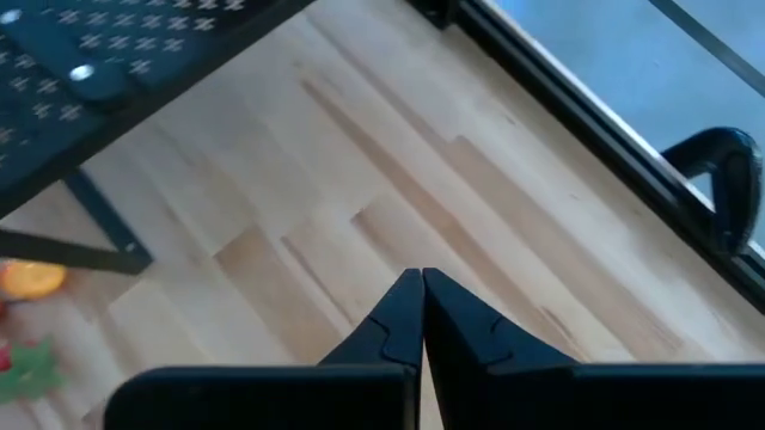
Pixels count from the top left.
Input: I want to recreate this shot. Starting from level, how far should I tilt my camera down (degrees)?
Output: 76°.
